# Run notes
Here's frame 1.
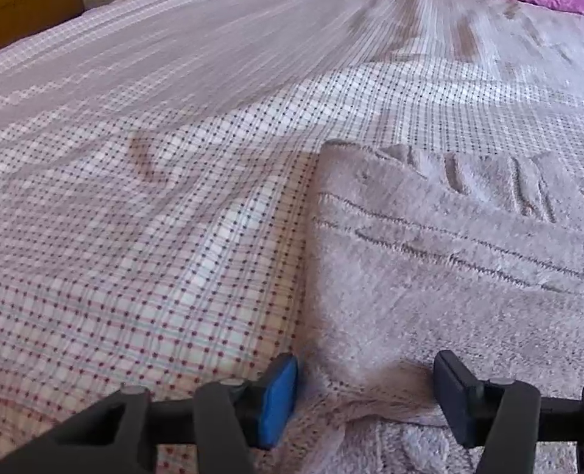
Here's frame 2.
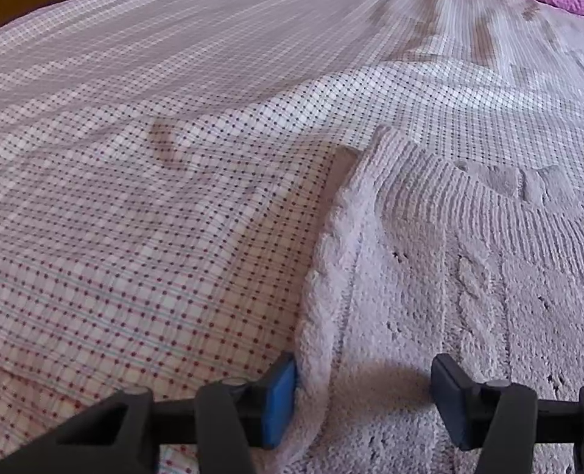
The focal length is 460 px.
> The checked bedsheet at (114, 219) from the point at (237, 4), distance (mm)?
Roughly 500 mm
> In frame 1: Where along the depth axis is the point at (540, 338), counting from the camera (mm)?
Roughly 168 mm
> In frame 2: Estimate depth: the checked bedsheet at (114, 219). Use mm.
Roughly 242 mm
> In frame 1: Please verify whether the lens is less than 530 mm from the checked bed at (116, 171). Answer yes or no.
Yes
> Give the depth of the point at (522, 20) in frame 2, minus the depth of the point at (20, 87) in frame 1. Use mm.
447 mm
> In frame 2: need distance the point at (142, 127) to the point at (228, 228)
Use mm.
Roughly 130 mm
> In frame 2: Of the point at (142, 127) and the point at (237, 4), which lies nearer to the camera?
The point at (142, 127)
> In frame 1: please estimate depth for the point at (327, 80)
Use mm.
Roughly 365 mm
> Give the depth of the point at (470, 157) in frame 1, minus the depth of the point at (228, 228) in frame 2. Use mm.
52 mm
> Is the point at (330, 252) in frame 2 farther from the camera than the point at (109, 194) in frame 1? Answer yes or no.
No
